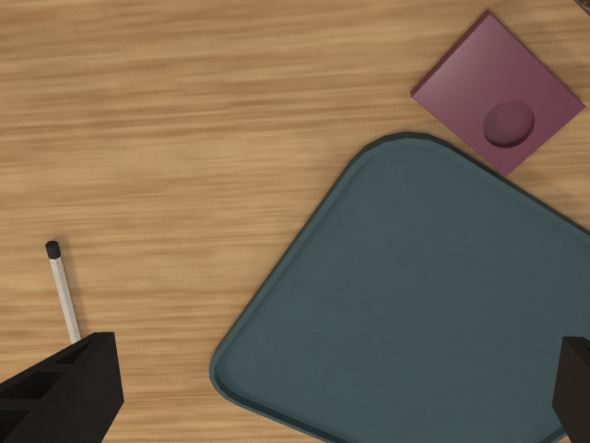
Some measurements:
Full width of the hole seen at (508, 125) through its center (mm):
30
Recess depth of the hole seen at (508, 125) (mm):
6
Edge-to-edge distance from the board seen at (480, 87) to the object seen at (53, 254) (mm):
272
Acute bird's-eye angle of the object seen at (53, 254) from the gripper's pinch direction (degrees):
85
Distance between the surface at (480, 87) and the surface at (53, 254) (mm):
316
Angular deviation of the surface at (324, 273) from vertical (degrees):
90
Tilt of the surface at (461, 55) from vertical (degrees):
90
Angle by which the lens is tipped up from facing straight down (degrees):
34
